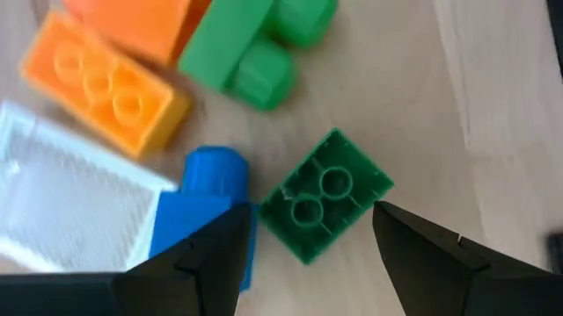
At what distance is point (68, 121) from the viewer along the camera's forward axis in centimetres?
14.4

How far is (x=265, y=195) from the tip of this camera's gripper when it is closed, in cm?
3.2

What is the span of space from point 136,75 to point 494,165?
0.159 m

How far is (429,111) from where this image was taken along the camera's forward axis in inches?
4.98

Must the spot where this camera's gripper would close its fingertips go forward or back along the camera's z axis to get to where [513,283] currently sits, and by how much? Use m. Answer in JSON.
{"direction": "back", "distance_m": 0.061}

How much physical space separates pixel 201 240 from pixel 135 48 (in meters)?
0.080

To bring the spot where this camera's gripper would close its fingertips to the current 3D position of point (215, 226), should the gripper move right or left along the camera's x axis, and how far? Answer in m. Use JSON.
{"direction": "left", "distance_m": 0.030}

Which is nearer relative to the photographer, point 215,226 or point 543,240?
point 215,226

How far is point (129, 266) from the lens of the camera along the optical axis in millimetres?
124

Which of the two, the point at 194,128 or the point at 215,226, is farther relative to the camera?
the point at 194,128

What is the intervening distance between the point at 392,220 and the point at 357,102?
0.200ft

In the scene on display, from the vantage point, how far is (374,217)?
0.349 feet

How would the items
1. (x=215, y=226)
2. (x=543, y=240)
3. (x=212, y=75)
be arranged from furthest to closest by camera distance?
(x=543, y=240) > (x=212, y=75) > (x=215, y=226)

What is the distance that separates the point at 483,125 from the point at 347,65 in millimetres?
66

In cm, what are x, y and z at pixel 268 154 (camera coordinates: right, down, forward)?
(-0.7, -0.3, 13.5)

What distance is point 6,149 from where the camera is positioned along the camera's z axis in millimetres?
128

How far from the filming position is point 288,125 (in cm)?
13.3

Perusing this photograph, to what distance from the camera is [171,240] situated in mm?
107

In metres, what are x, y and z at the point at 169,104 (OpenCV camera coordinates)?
(-0.048, -0.024, 0.119)

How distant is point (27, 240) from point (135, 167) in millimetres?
61

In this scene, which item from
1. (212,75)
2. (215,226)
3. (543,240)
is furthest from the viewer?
(543,240)

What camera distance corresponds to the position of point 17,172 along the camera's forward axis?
0.421 ft

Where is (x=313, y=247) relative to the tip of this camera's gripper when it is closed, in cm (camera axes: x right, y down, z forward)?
(0.1, 1.4, 0.0)

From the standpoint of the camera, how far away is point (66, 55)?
0.389 feet

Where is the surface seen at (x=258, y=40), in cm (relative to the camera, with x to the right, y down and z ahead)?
(-0.9, -4.4, 10.5)

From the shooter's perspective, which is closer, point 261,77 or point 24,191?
point 261,77

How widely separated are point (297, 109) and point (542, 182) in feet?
0.367
